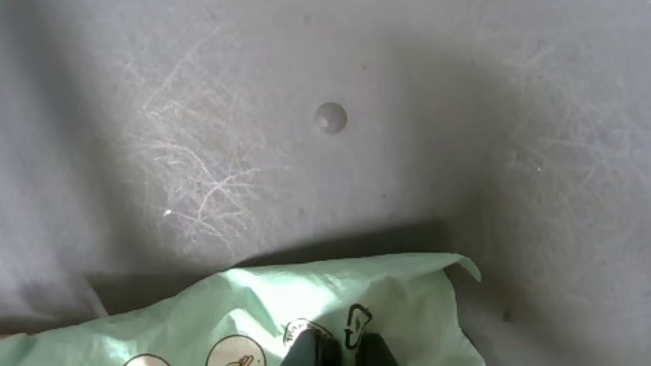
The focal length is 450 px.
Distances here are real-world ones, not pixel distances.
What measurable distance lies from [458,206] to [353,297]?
31 millimetres

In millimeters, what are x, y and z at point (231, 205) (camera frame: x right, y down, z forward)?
(-22, 5, 106)

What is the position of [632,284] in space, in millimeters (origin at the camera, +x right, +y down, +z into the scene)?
(69, 23, 96)

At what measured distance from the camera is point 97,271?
4.60 inches

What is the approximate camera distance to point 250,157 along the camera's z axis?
10.2cm

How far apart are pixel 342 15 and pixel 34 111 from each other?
7.6 cm

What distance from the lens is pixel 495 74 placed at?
0.088 meters

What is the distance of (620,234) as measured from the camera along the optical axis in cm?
9.3

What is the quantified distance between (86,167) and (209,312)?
0.046m

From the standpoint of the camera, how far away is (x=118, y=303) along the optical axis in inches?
4.67

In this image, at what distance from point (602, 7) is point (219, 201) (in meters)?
0.089

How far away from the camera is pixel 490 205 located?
9.6 cm

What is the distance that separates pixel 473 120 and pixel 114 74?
0.261ft

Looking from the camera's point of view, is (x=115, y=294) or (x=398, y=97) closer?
(x=398, y=97)

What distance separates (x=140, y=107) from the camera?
0.338 ft

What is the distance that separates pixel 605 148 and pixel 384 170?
1.78 inches

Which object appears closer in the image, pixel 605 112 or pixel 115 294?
pixel 605 112

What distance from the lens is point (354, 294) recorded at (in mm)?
95

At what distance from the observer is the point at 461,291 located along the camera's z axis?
0.338 feet

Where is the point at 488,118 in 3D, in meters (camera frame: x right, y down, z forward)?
(0.034, -0.013, 0.091)
